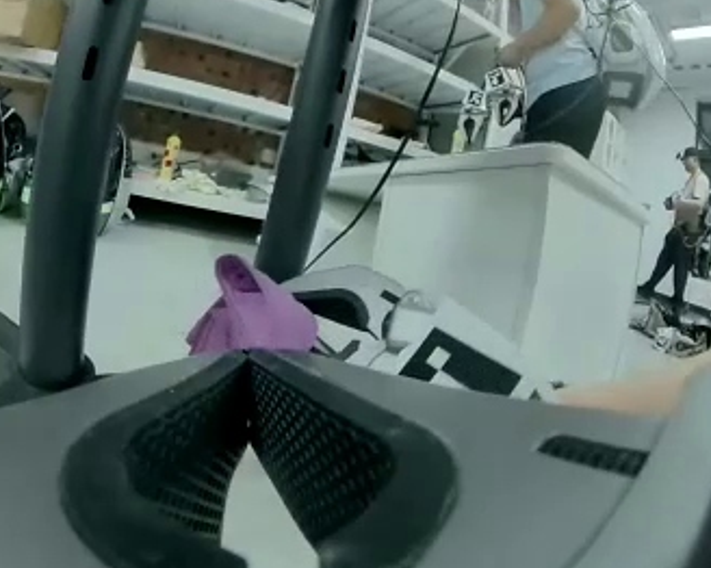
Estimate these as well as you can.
In the comparison between the surface at x=9, y=135 and the surface at x=523, y=339, the closer to the camera is the surface at x=523, y=339.
The camera depth at the surface at x=371, y=59 is 142 centimetres.
Of the two, the surface at x=230, y=371 and the surface at x=339, y=426, the one nearest the camera is the surface at x=339, y=426.
From the viewpoint of this photo, the surface at x=484, y=248 is 44 centimetres away.
